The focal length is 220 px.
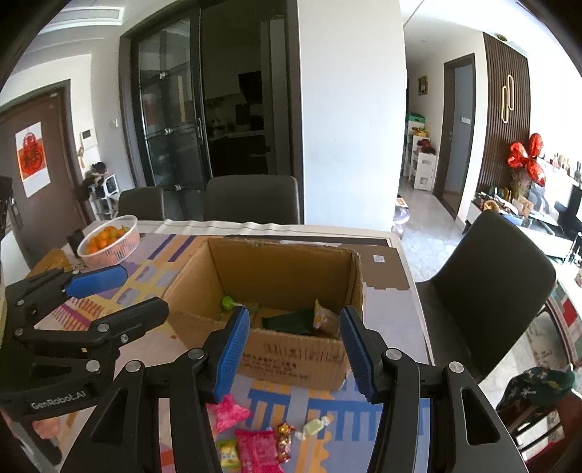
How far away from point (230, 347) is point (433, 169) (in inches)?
143.76

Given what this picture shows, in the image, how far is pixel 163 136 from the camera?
1443mm

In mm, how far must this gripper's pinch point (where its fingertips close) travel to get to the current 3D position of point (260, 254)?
211

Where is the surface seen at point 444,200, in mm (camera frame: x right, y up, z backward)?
(2176, 725, -2666)

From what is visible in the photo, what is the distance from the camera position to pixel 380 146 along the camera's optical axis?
1131 mm

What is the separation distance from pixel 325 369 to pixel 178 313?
0.573ft

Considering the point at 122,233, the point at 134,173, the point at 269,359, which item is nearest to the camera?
the point at 269,359

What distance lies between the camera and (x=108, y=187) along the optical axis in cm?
153.5

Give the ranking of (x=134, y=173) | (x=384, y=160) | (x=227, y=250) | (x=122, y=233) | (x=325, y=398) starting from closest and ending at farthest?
(x=325, y=398)
(x=227, y=250)
(x=122, y=233)
(x=384, y=160)
(x=134, y=173)

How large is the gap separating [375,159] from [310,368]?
1255 millimetres

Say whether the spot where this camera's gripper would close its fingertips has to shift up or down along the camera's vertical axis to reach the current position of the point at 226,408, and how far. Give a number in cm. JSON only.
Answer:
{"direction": "down", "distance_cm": 16.8}

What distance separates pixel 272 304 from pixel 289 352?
184mm

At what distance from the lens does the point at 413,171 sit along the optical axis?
303.8 centimetres

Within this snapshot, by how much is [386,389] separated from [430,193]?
3.712 m

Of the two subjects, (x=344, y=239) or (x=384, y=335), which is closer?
(x=384, y=335)

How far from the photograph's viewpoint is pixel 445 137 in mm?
2393

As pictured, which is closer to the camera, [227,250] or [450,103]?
[227,250]

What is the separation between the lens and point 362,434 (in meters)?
0.213

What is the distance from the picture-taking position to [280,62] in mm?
1038

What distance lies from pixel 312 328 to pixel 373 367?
0.287 metres

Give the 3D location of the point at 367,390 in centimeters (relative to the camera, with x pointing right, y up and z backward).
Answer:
(2.7, -5.1, -6.7)

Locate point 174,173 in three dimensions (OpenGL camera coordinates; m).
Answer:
(-1.016, 0.660, -1.632)

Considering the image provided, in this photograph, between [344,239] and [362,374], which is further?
[344,239]

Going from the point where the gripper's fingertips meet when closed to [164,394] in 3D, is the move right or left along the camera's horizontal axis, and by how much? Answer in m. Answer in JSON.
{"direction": "left", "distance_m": 0.049}

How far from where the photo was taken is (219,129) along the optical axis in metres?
3.182

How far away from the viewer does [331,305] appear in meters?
0.365

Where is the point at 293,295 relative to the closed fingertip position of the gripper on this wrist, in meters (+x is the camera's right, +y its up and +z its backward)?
(-0.003, -0.037, -0.238)
